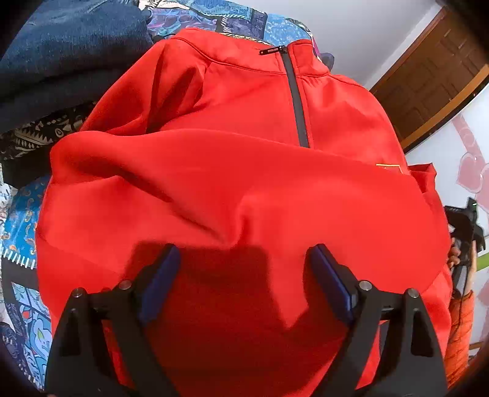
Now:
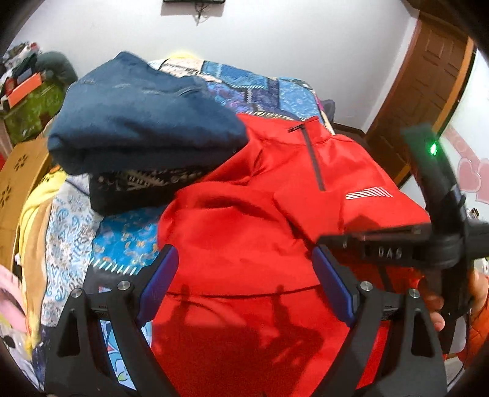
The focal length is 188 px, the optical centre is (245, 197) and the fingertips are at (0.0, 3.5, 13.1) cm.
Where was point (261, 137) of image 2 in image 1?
[208, 55]
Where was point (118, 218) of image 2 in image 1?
[25, 190]
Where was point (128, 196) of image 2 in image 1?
[25, 163]
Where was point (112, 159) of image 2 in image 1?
out of view
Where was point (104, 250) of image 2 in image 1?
[10, 237]
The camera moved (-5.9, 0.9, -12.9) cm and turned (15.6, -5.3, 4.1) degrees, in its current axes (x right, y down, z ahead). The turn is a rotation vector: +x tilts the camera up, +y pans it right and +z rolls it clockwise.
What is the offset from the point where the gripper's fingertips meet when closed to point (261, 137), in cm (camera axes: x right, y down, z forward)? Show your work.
In image 1: (208, 55)
Lens distortion: too large to triangulate
Estimated depth ~ 30.6 cm
Right of the camera ~ 2.7 cm
Down from the camera ~ -10.2 cm
Offset = (right, down, depth) - fingertips = (2.7, -10.2, 30.6) - (0.0, 3.5, 13.1) = (2.7, -13.7, 17.5) cm
Is that point where the fingertips would close? no
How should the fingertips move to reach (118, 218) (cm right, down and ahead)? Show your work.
In image 1: (25, 190)
Lens distortion: too large to triangulate
Estimated depth ~ 25.5 cm
Right of the camera ~ -20.7 cm
Down from the camera ~ 3.4 cm
Offset = (right, down, depth) - fingertips = (-20.7, 3.4, 25.5) - (0.0, 3.5, 13.1) = (-20.7, -0.1, 12.4) cm
Is that point where the fingertips would close? no
